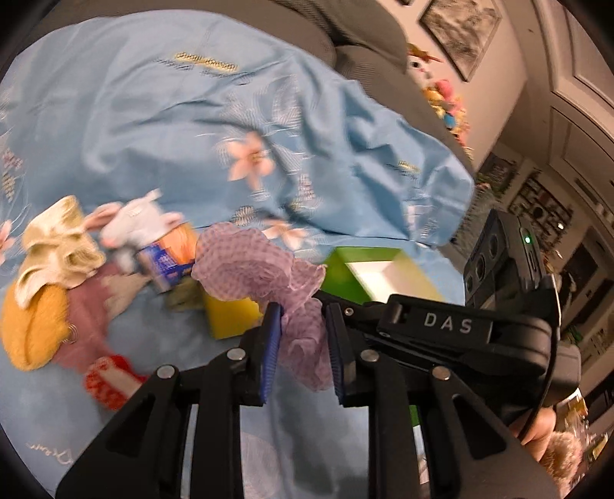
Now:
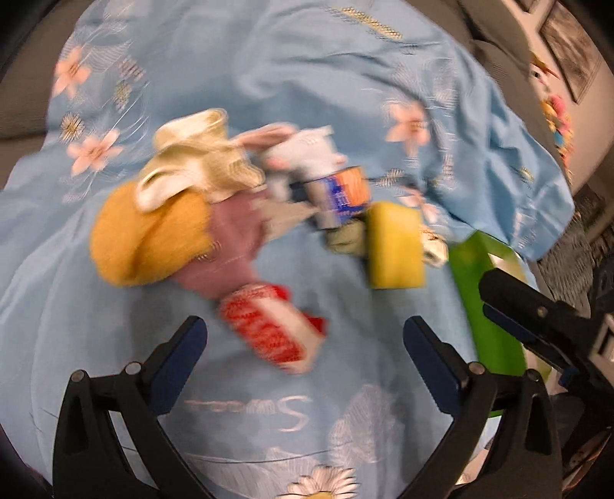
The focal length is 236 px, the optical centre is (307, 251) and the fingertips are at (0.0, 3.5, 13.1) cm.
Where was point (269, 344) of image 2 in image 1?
[116, 406]
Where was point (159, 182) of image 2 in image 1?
[29, 280]
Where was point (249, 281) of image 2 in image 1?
[102, 354]
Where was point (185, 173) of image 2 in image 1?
[47, 267]
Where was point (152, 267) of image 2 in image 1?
[37, 354]
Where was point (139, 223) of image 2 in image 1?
[23, 318]
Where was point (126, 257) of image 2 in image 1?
[21, 348]
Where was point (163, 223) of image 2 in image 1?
[35, 317]
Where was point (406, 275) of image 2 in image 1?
[238, 319]
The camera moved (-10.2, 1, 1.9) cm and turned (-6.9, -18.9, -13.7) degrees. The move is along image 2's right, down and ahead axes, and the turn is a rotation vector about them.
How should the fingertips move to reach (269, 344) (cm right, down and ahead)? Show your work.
Same point in image 1: (116, 406)
Lens distortion: too large to triangulate
Depth ≈ 14.6 cm
Right of the camera ≈ -2.5 cm
Down from the camera ≈ 6.1 cm
From the fingertips = (right, down, depth) − fingertips = (-2.5, 6.1, 14.6) − (0.0, 3.5, 13.1) = (-2.5, 2.6, 1.5) cm
Between the fingers? no
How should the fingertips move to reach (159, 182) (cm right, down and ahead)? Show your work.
Same point in image 1: (29, 280)
Lens distortion: too large to triangulate
Depth ≈ 15.9 cm
Right of the camera ≈ -12.1 cm
Down from the camera ≈ -5.7 cm
From the fingertips = (right, down, depth) − fingertips = (-12.1, -5.7, 15.9) − (0.0, 3.5, 13.1) = (-12.1, -9.2, 2.8) cm
Between the fingers? no
